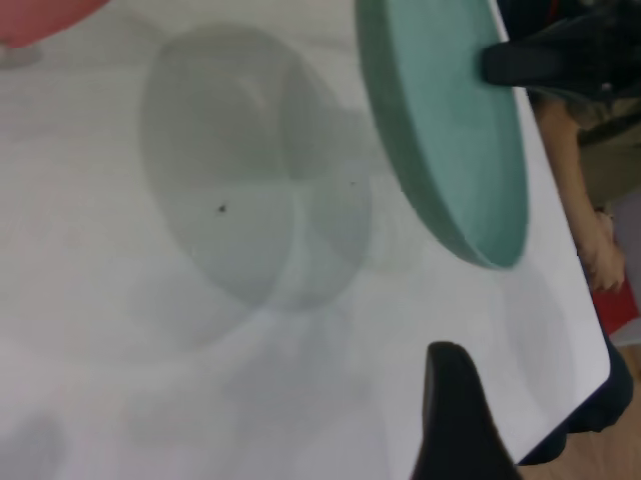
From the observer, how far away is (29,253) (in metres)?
0.294

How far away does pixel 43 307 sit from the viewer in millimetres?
293

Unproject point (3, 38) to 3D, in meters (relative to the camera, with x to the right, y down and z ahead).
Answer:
(-0.146, -0.095, 0.279)

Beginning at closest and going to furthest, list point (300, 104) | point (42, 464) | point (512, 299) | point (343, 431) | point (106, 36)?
point (42, 464) < point (106, 36) < point (343, 431) < point (300, 104) < point (512, 299)

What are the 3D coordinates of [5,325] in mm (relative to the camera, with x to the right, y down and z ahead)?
(-145, 35, 280)

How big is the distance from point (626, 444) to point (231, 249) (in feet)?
7.009

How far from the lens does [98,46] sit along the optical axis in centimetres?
34.9

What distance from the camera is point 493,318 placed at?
1.845 feet

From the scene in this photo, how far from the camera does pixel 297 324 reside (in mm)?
397

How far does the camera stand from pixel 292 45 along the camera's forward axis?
464mm

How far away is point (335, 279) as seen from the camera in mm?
431

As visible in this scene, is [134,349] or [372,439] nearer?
[134,349]

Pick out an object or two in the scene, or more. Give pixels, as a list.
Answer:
- plate [451,140]

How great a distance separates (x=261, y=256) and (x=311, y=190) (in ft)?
0.240

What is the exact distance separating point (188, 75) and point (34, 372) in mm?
201

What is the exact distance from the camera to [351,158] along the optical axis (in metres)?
0.478

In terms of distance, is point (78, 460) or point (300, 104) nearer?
point (78, 460)

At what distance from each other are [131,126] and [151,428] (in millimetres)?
167
